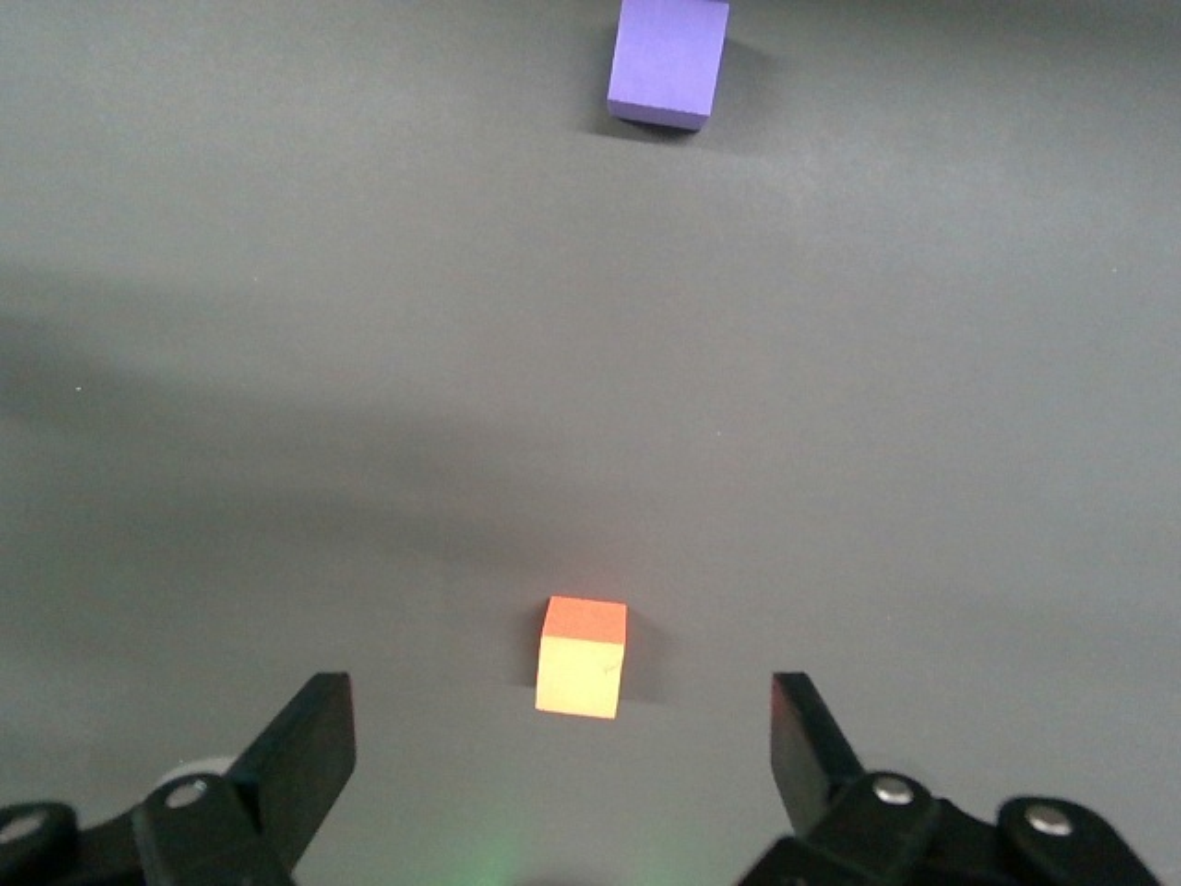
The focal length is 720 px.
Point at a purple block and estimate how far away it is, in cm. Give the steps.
Location: (670, 41)
Edge pixels: (614, 51), (718, 67)
Size in the image = √((718 - 614)² + (67 - 51)²) = 105 px
Physical size ≈ 6.0 cm
Distance from the camera = focal length × physical size / size in the image = 720 × 6.0 / 105 = 41.1 cm
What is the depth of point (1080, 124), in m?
0.457
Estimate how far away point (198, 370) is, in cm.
52.9
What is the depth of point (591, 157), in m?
0.477
